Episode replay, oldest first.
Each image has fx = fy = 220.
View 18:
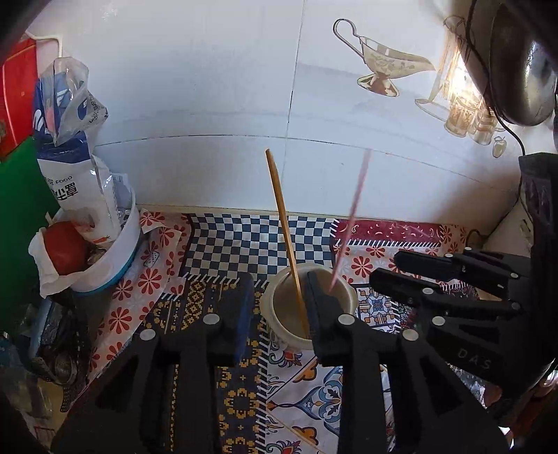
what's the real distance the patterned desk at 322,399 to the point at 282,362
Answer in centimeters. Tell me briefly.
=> The distance is about 7.5 cm.
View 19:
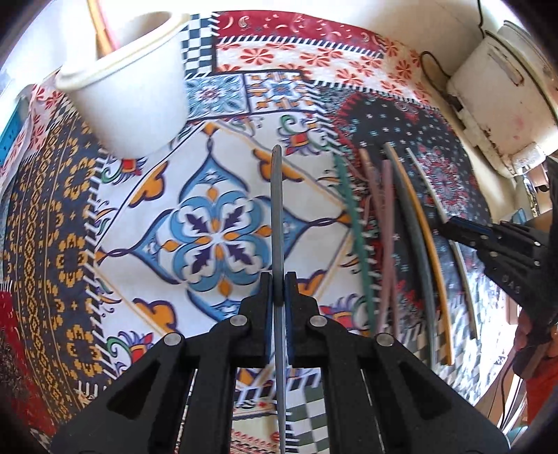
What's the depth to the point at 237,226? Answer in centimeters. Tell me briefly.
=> Looks like 13.6 cm.
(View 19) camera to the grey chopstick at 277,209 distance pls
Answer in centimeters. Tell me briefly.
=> About 13.1 cm from the camera.
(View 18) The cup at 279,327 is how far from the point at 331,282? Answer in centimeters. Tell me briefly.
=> Around 7.5 cm.
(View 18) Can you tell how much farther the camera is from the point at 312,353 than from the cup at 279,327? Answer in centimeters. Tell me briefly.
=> The point at 312,353 sits 6.1 cm further back.
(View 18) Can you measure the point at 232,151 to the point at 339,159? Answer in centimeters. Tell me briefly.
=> roughly 14.3 cm
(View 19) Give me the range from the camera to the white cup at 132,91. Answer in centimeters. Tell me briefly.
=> The white cup at 132,91 sits about 8.1 cm away.
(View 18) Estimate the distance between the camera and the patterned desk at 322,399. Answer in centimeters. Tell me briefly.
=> It's 19.9 cm away.
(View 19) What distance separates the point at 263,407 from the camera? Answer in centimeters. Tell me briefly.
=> Roughly 10.4 cm from the viewpoint.
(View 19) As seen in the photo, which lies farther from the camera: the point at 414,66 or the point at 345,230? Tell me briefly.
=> The point at 414,66 is more distant.
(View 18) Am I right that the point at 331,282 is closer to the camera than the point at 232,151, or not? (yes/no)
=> yes
